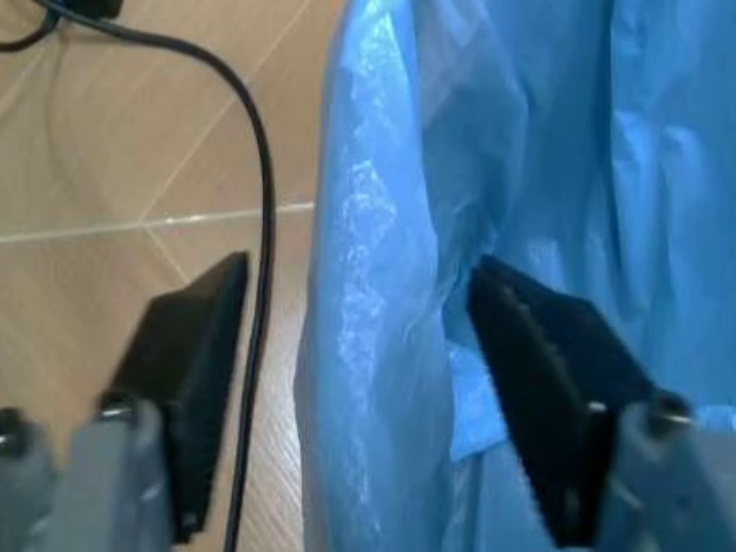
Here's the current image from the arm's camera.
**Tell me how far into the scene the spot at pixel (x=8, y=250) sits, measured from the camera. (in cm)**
around 33.7 centimetres

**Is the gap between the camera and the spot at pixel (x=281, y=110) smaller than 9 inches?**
nope

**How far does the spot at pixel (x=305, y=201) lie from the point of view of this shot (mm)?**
around 339 millimetres

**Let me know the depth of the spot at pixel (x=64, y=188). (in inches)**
around 13.6 inches

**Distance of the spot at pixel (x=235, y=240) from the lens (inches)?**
around 13.1 inches

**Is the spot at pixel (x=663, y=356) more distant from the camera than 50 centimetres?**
nope

